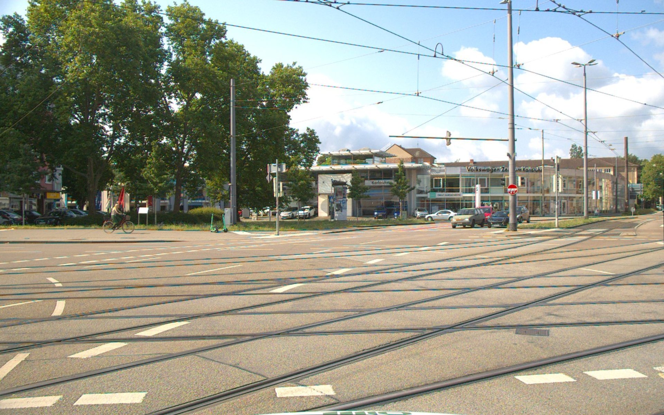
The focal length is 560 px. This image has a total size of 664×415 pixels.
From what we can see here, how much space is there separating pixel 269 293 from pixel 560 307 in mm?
4989

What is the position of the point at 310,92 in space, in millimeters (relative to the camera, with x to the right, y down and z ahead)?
(-3097, -12054, 63036)

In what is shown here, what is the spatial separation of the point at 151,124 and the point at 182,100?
473 cm

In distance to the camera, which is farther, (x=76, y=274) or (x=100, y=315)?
(x=76, y=274)

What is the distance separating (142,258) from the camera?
1845 cm

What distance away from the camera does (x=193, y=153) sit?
179ft

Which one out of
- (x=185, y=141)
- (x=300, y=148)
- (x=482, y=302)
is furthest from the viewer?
(x=300, y=148)

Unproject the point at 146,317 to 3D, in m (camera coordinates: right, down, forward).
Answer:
(-2.81, 1.59, 8.20)

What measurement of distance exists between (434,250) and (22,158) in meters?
36.3

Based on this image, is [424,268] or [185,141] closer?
[424,268]

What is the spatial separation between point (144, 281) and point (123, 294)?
1.69m

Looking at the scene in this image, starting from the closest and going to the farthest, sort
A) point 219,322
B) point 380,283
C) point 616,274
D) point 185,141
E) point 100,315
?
point 219,322, point 100,315, point 380,283, point 616,274, point 185,141

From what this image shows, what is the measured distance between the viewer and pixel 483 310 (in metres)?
8.41

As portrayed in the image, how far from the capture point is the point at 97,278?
514 inches

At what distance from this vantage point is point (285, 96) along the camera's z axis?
6079 centimetres

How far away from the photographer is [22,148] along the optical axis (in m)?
42.8

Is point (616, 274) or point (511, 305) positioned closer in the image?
point (511, 305)

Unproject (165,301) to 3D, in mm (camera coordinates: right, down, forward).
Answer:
(-2909, 1570, 9459)

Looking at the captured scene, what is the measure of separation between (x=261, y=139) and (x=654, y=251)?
42.8 metres

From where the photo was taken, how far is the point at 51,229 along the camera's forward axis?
40.6 meters

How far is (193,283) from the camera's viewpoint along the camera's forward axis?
39.0 feet

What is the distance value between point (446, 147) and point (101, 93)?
28.1 metres

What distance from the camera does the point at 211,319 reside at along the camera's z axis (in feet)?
25.9
